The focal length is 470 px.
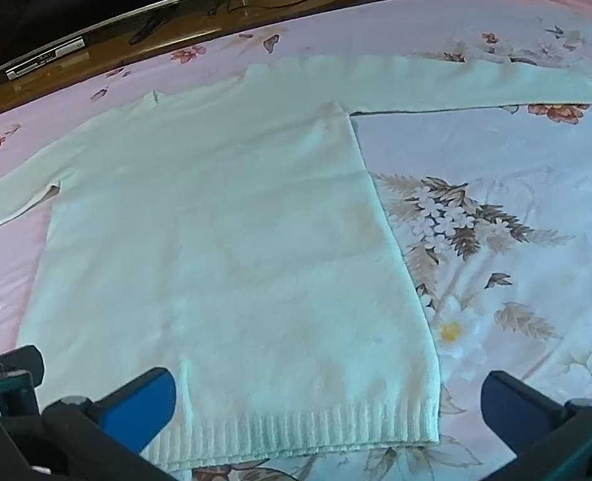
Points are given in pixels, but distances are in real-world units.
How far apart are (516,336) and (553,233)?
11.5 centimetres

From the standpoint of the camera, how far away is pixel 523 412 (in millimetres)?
101

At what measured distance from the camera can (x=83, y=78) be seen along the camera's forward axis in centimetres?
105.1

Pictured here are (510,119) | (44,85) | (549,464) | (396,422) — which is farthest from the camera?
(44,85)

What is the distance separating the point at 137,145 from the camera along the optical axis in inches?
22.72

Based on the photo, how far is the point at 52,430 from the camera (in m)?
0.077

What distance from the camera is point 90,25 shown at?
1113 millimetres

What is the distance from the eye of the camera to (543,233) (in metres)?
0.374

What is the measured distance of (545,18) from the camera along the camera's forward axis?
0.659 metres

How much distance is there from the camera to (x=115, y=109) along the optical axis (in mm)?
668

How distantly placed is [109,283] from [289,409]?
218 mm

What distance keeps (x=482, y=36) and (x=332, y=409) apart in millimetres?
604

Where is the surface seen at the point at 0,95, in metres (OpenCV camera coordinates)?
(-0.885, -0.437, 1.164)

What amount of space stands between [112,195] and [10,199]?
19.4cm

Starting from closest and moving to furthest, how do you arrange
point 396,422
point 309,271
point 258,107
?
1. point 396,422
2. point 309,271
3. point 258,107

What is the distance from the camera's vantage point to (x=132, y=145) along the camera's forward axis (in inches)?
22.93

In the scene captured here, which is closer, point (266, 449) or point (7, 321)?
point (266, 449)

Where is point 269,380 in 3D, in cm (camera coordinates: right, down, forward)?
(-2.0, 9.9, 32.7)

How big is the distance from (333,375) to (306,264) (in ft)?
0.346

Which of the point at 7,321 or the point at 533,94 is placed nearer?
the point at 7,321

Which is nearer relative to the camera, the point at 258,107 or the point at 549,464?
the point at 549,464

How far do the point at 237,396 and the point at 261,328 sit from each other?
0.192ft

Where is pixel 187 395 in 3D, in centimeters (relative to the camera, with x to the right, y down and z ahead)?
(-8.1, 11.3, 32.8)
